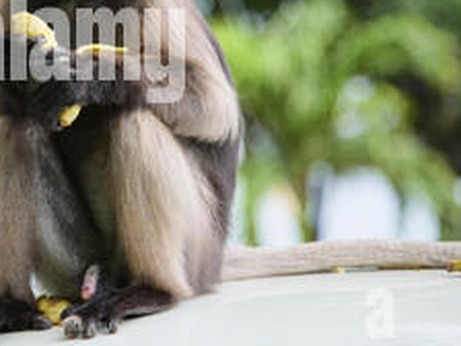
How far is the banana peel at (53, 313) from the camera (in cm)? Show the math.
Endpoints: (37, 305), (71, 305)
Real size ~ 12.5 cm
Apparent size = 71 - 37 = 34 px
Focal length ~ 1160 px
Depth = focal length * real size / apparent size = 1160 * 12.5 / 34 = 426.5 cm
